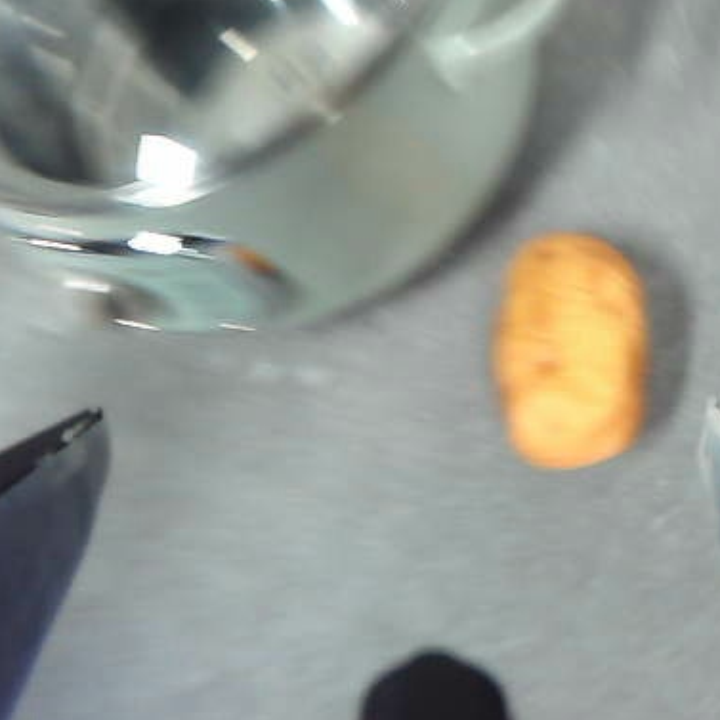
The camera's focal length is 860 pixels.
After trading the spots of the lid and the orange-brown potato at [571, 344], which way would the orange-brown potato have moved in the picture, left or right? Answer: Left
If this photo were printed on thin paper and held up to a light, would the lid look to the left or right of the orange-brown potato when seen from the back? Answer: Right
